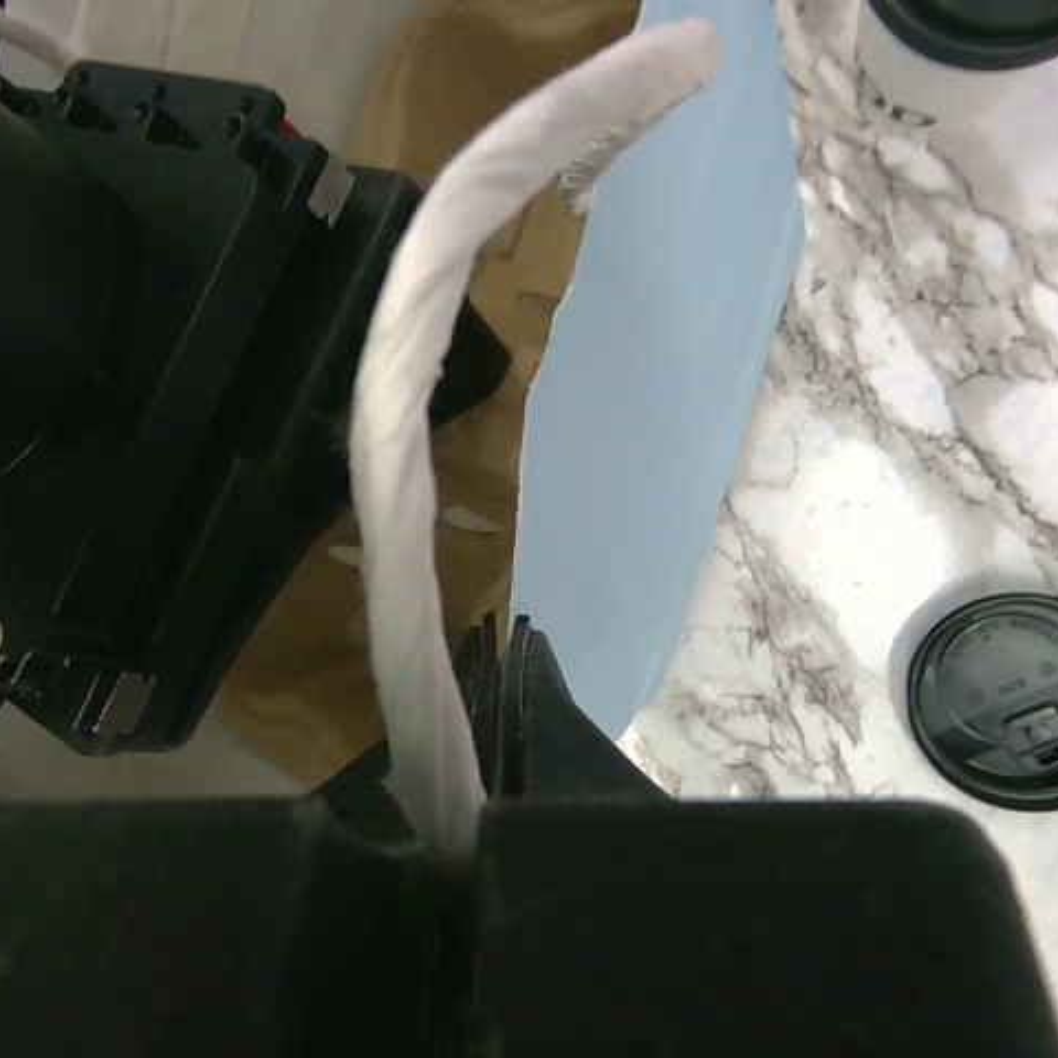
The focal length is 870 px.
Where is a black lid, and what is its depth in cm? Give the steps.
Location: (1019, 699)
Edges: (1027, 594), (1027, 812)
Size in the image = 812 - 594 = 218 px
True size ~ 9.2 cm
Distance = focal length * true size / size in the image = 870 * 9.2 / 218 = 36.7 cm
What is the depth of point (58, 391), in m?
0.110
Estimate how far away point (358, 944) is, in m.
0.048
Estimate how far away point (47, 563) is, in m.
0.113
